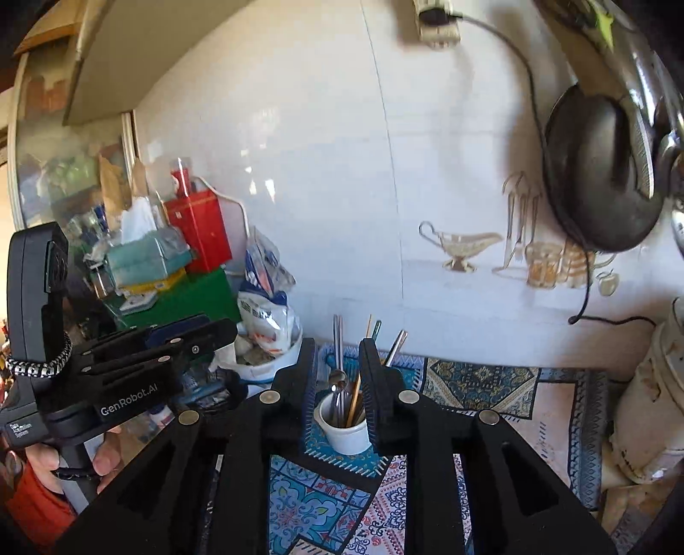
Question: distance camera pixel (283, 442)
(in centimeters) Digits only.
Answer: 6.3

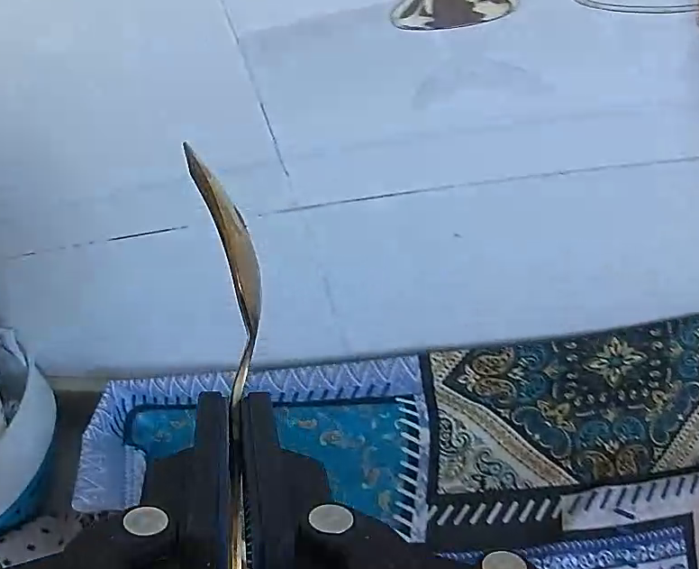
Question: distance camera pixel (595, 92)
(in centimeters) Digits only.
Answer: 23.1

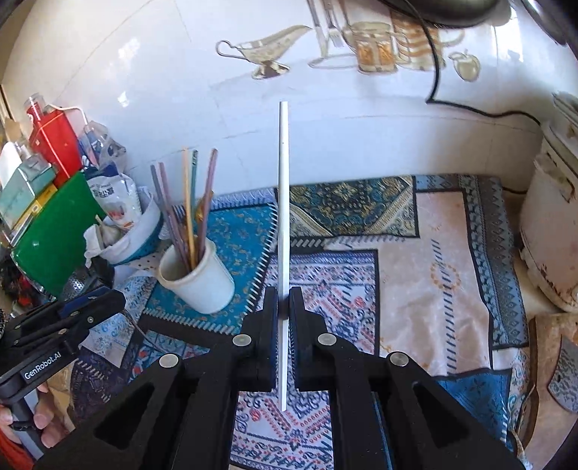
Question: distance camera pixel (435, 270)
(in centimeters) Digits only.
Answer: 28.5

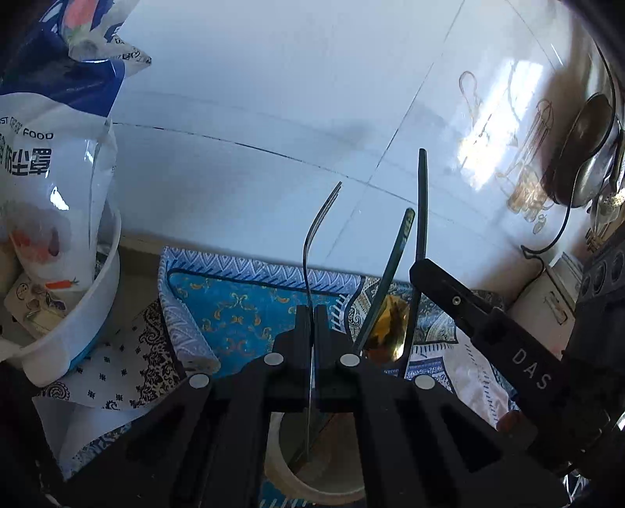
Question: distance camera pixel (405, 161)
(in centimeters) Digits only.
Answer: 20.7

